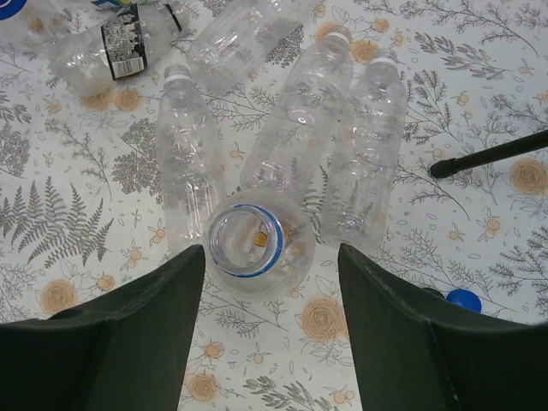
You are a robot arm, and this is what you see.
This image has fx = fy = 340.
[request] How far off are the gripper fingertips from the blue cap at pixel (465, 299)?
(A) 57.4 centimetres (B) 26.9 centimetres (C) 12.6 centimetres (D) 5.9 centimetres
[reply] (B) 26.9 centimetres
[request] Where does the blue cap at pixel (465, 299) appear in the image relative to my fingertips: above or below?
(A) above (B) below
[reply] (B) below
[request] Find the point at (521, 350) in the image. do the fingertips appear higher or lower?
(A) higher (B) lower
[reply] (A) higher
